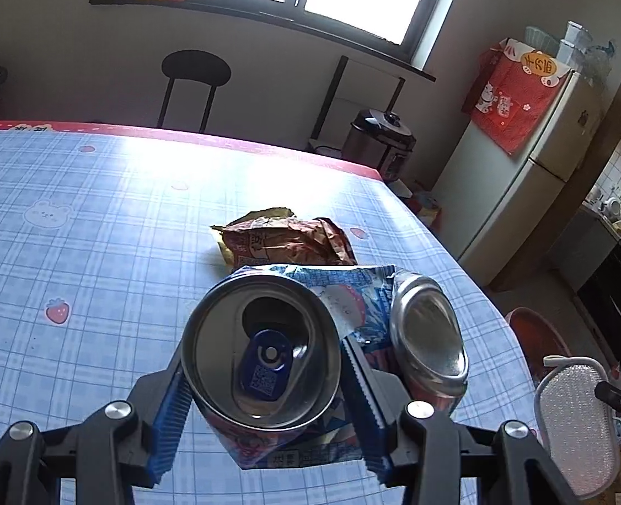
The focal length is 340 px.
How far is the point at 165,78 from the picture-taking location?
1.10m

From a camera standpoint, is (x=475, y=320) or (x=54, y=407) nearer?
(x=54, y=407)

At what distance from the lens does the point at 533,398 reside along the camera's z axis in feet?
1.08

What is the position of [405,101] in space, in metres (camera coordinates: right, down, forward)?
(0.501, -0.761, 1.571)

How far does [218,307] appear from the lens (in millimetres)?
101

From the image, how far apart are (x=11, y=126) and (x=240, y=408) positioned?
0.68 meters

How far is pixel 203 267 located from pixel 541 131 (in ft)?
5.18

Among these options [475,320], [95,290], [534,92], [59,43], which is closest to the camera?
[95,290]

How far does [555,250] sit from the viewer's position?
100.69 inches

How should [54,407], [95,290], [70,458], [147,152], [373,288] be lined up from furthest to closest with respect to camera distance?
[147,152] > [95,290] > [54,407] > [373,288] > [70,458]

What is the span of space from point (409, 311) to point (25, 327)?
308 mm

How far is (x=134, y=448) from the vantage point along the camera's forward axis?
0.06m

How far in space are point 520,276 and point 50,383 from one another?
244.7 cm

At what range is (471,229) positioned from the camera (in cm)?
163.5

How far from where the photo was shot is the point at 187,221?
1.306 feet

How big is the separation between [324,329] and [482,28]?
6.421 feet

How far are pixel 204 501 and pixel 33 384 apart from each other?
0.541 ft

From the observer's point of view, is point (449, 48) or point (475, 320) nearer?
point (475, 320)

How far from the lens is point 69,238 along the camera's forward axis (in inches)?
12.18

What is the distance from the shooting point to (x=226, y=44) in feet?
3.62

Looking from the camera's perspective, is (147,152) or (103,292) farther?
(147,152)

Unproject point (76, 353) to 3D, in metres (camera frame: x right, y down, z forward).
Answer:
(-0.195, 0.086, 0.229)

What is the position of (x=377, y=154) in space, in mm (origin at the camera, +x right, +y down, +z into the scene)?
(270, -383, 1292)
